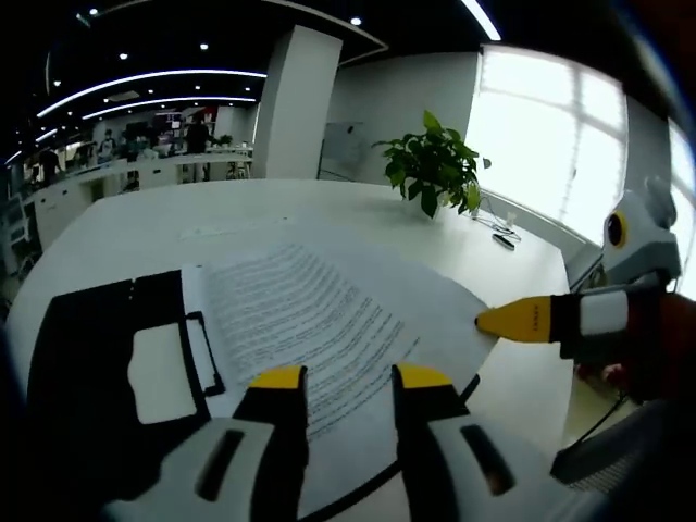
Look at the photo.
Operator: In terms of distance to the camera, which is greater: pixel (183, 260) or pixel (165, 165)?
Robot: pixel (165, 165)
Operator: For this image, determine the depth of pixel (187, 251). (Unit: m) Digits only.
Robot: 0.299
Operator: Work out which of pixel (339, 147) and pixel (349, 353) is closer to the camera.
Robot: pixel (349, 353)
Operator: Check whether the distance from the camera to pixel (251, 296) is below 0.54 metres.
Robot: Yep
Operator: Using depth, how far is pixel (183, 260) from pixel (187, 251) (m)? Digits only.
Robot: 0.029
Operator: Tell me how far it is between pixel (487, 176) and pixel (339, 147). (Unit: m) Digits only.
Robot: 2.172
